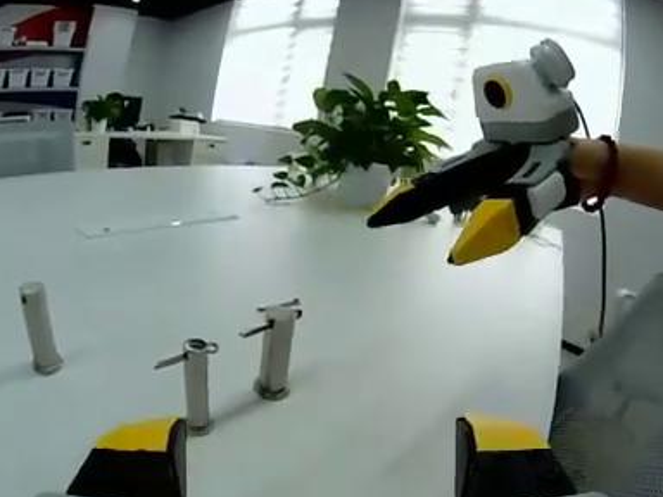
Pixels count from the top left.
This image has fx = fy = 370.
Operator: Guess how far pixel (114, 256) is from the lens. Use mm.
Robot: 399 millimetres
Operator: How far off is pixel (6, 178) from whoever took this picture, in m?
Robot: 0.682 metres
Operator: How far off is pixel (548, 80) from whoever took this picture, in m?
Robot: 0.210 metres
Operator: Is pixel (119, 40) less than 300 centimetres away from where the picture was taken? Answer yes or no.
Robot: no
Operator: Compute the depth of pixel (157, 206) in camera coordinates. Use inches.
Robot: 25.2 inches
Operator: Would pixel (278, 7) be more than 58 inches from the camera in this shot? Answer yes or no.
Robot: yes
